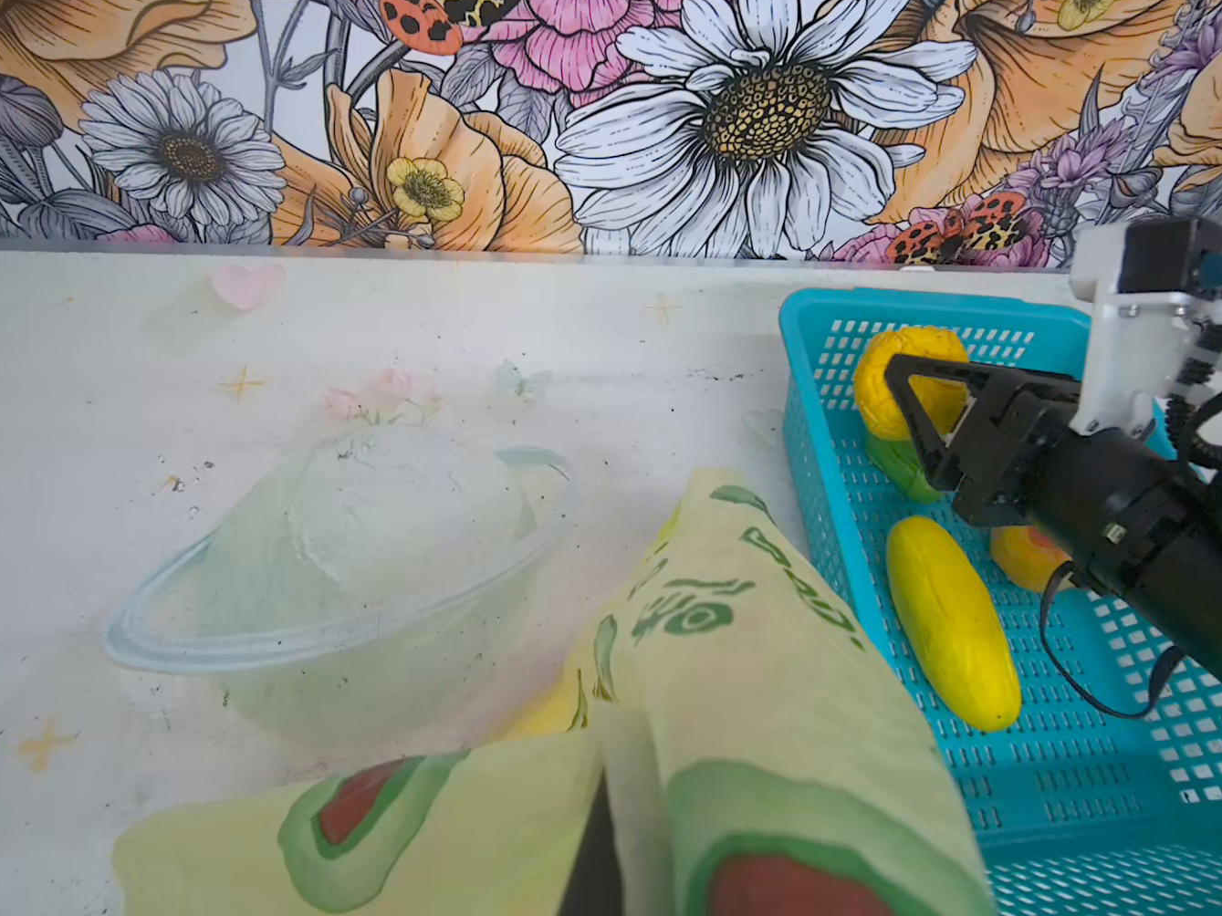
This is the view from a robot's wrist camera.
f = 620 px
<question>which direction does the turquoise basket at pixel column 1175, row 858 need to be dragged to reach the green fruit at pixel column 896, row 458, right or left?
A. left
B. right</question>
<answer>A</answer>
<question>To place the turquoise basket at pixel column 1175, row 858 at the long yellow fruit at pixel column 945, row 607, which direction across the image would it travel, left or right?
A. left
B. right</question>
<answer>A</answer>
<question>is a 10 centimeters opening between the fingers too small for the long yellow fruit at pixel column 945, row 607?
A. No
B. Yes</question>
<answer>A</answer>
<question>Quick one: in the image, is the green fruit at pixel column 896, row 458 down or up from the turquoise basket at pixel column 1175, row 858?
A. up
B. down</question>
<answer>A</answer>
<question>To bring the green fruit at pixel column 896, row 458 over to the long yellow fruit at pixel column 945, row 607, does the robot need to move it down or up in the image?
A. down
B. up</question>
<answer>A</answer>
